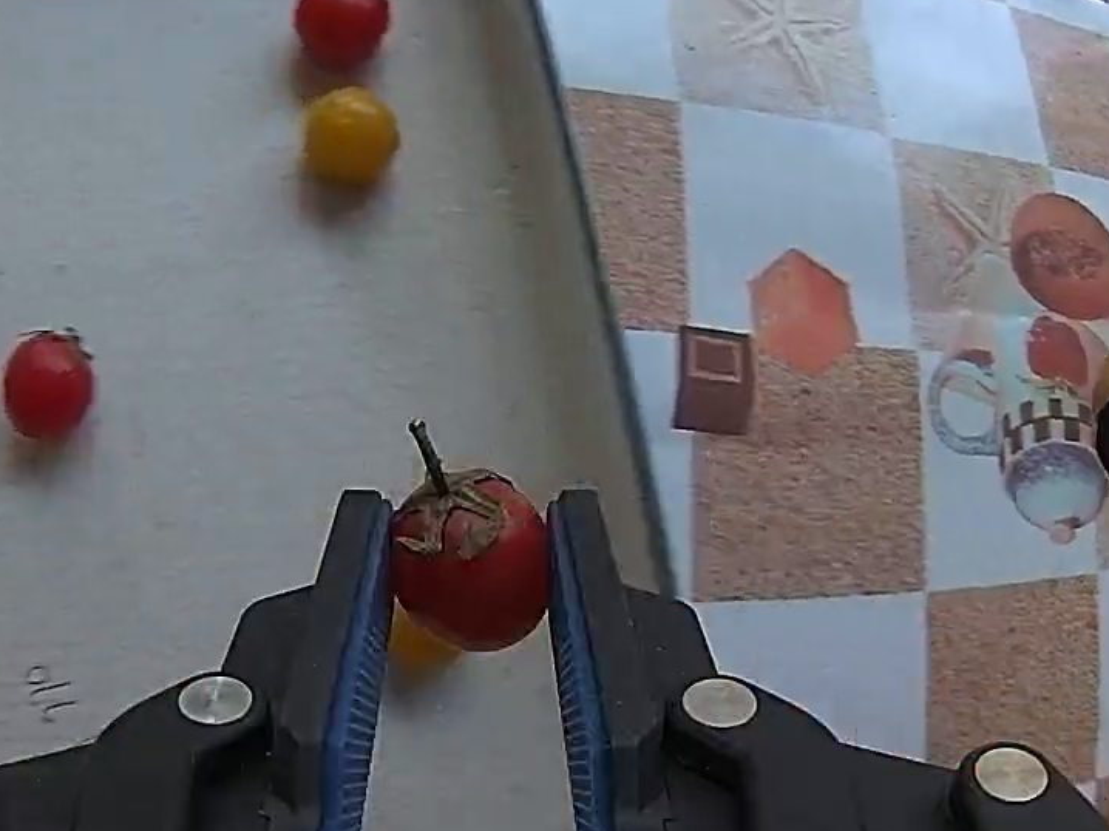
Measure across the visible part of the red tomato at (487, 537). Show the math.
Real span ≈ 1.9 cm
Endpoints: (391, 537), (547, 537)
Apparent span = 547 − 391 = 156 px
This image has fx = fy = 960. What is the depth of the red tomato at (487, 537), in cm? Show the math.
Distance = focal length × real span ÷ apparent span = 960 × 1.9 ÷ 156 = 11.7 cm
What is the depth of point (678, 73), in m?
0.251
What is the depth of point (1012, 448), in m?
0.231
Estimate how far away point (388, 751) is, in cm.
17.8
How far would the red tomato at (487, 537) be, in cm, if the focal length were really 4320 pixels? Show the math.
Distance = focal length × real span ÷ apparent span = 4320 × 1.9 ÷ 156 = 52.6 cm
